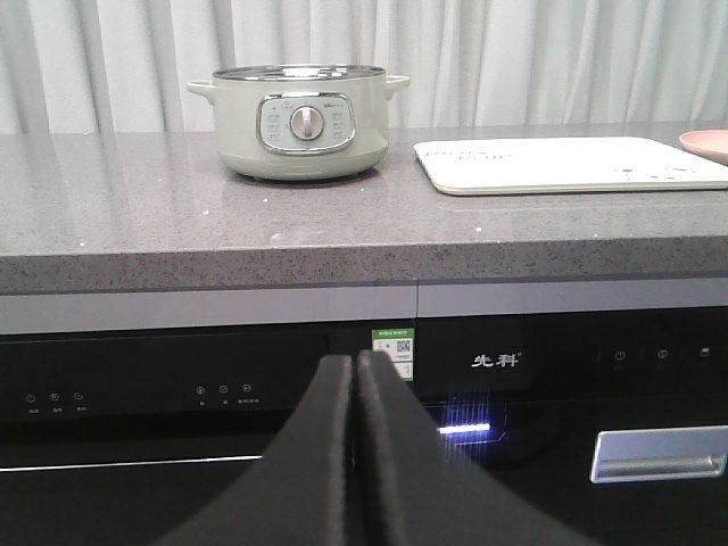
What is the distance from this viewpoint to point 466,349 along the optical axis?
1.991ft

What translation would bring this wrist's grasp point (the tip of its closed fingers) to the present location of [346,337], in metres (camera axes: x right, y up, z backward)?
(-0.005, -0.063, -0.474)

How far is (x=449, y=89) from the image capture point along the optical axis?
3.650 ft

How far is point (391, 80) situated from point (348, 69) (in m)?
0.080

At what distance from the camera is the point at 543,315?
1.951 feet

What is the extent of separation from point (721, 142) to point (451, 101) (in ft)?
1.536

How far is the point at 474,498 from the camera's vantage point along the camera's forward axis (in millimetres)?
67

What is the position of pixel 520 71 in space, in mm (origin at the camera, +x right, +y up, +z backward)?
(333, 349, -1106)

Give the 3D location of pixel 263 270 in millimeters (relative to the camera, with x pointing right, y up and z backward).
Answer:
(-86, -21, -551)

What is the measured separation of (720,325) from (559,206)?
0.690 feet

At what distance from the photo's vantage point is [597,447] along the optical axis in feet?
2.179

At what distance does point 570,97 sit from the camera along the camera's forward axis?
1.136 m

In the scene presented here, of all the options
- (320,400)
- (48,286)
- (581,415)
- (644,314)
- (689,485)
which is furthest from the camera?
(689,485)

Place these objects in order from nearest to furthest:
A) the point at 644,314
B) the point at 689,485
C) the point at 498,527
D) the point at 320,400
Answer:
the point at 498,527
the point at 320,400
the point at 644,314
the point at 689,485

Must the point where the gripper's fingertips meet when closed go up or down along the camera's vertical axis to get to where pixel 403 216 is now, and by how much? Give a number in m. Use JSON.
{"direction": "up", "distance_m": 0.066}

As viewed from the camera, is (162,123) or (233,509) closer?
(233,509)

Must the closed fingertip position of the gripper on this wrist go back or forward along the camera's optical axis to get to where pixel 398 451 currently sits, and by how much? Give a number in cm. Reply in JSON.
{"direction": "back", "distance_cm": 4.1}

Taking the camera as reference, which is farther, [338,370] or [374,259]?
[374,259]

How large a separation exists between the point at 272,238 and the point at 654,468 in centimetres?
53.4

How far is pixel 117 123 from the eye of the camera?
113.0 centimetres

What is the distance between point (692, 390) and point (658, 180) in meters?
0.251

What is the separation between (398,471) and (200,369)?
1.826 feet

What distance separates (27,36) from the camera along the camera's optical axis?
1088 mm

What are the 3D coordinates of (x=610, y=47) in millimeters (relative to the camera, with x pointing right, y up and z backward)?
(515, 401, -1121)

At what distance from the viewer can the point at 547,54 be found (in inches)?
43.98

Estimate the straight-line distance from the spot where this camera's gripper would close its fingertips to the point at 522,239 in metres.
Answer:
0.465

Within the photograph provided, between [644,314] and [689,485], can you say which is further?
[689,485]
